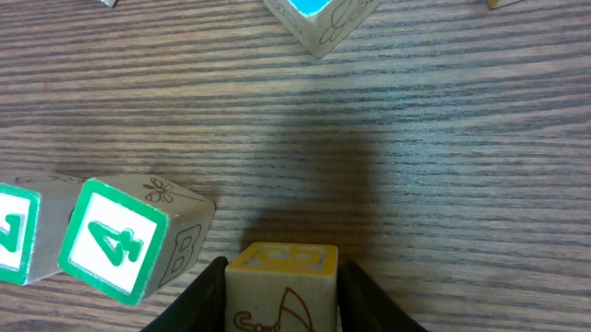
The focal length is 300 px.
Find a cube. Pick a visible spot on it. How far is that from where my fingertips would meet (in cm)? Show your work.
Where the fingertips would meet: pixel (292, 274), depth: about 9.5 cm
Cube: pixel (136, 233), depth: about 8.4 cm
Ahead = object depth - fingertip depth = 8.4 - 9.5 = -1.1 cm
Right of the fingertips: about -4.4 cm
Down from the fingertips: about -1.5 cm
Straight-line distance = sqrt(ahead^2 + right^2 + down^2) = sqrt((-1.1)^2 + (-4.4)^2 + (-1.5)^2) = 4.8 cm
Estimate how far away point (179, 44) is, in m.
0.12
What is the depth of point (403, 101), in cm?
10.1
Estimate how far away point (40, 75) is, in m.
0.13
